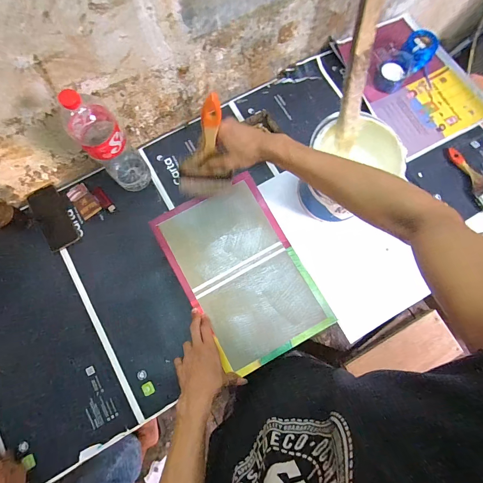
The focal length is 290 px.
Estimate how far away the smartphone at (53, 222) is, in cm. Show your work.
Opposite edges: (39, 188), (68, 246)
Physical size across the line of sight ≈ 16.8 cm
Size in pixels = √((68 − 39)² + (246 − 188)²) = 65 px
Depth = focal length × physical size ÷ size in pixels = 290 × 16.8 ÷ 65 = 75.0 cm
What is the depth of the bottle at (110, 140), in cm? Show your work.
Opposite edges: (59, 92), (148, 185)
Physical size across the line of sight ≈ 27.8 cm
Size in pixels = √((148 − 59)² + (185 − 92)²) = 129 px
Depth = focal length × physical size ÷ size in pixels = 290 × 27.8 ÷ 129 = 62.5 cm
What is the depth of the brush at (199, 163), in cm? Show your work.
Opposite edges: (207, 96), (222, 191)
Physical size across the line of sight ≈ 16.2 cm
Size in pixels = √((222 − 207)² + (191 − 96)²) = 96 px
Depth = focal length × physical size ÷ size in pixels = 290 × 16.2 ÷ 96 = 48.9 cm
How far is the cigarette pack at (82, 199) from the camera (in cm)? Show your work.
Opposite edges: (74, 186), (94, 215)
Physical size across the line of sight ≈ 9.2 cm
Size in pixels = √((94 − 74)² + (215 − 186)²) = 35 px
Depth = focal length × physical size ÷ size in pixels = 290 × 9.2 ÷ 35 = 76.2 cm
